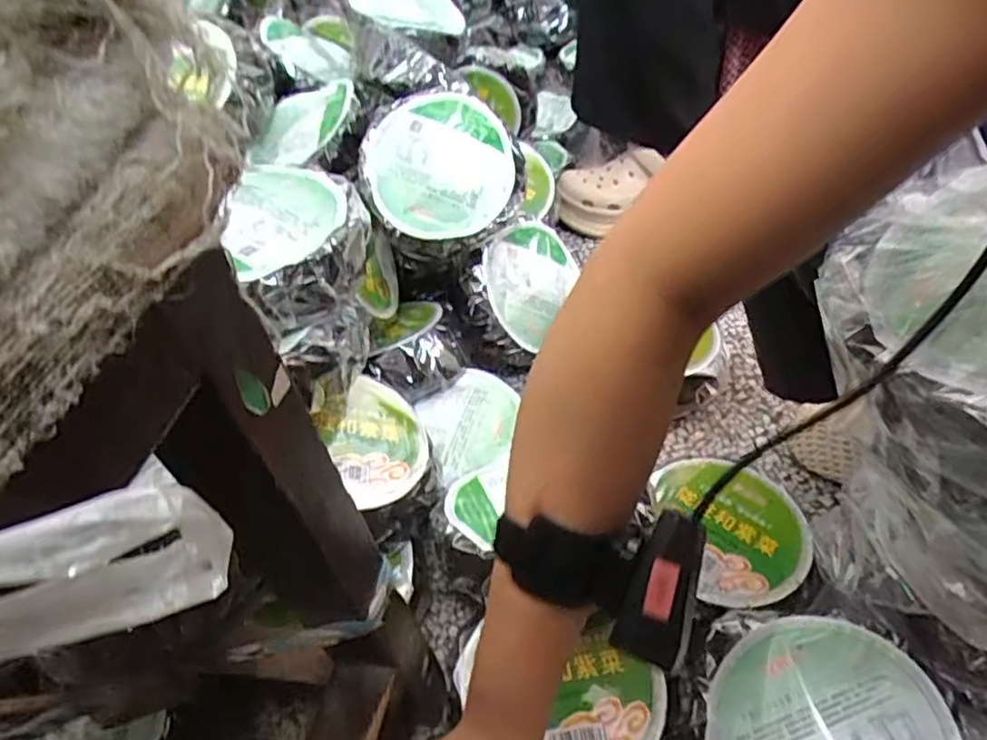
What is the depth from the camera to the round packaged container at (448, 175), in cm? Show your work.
Opposite edges: (361, 166), (515, 166)
Real span across the line of sight ~ 16.2 cm
Span in pixels = 515 - 361 = 154 px
Focal length ~ 630 px
Distance from the camera = focal length * real span / span in pixels = 630 * 16.2 / 154 = 66.3 cm
